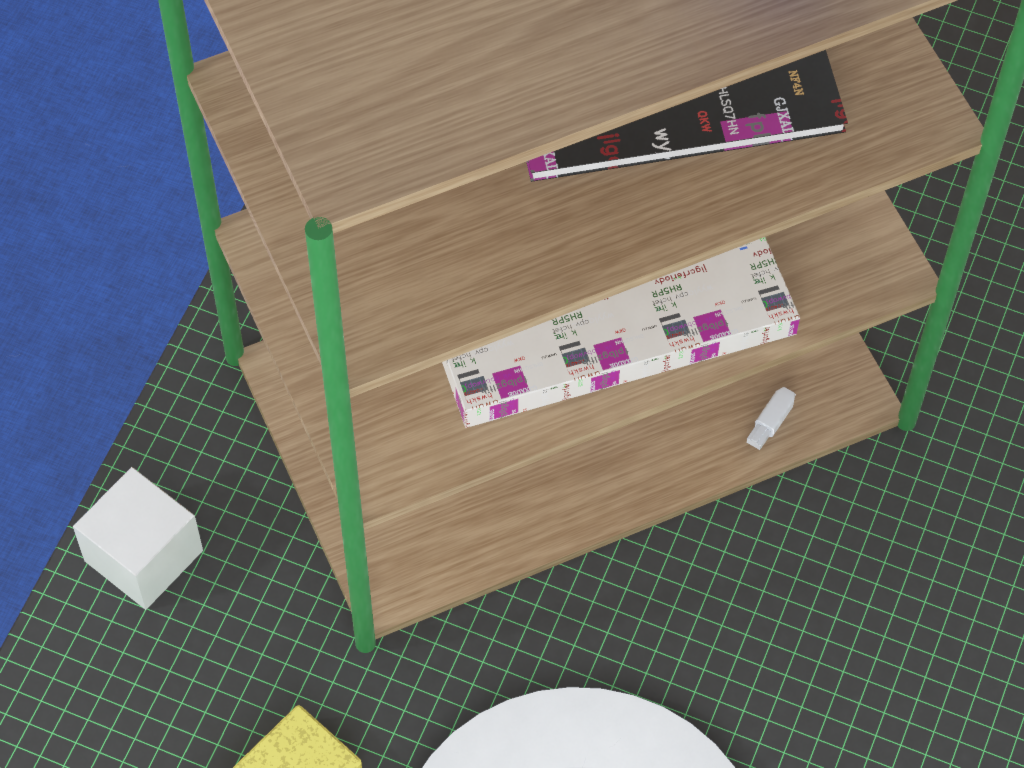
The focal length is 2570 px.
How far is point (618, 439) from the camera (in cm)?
189.6
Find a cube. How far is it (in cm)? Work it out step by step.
Pixel: (138, 538)
Edge pixels: (99, 499), (178, 575)
Apparent size = sqrt((178 - 99)^2 + (575 - 499)^2) = 110 px
Actual size ≈ 8.1 cm
Depth = focal length * actual size / apparent size = 2570 * 8.1 / 110 = 189.2 cm
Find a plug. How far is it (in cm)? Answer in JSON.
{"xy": [771, 417], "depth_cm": 188.9}
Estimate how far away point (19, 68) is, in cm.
307.2
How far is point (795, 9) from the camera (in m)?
1.406
